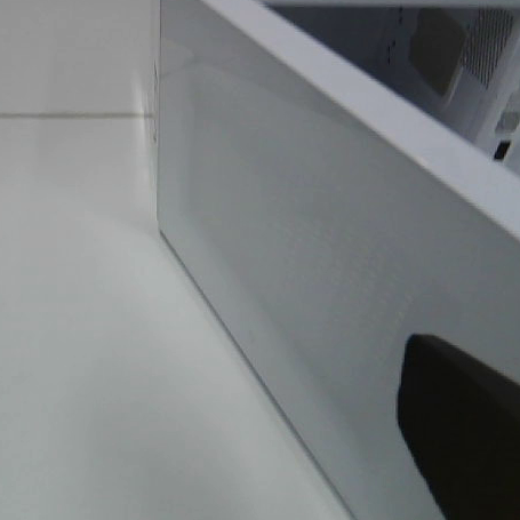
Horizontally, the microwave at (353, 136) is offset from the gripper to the right.
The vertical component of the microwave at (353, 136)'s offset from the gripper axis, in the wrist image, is 0.8 inches up.
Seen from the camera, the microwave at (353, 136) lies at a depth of 10.6 inches.
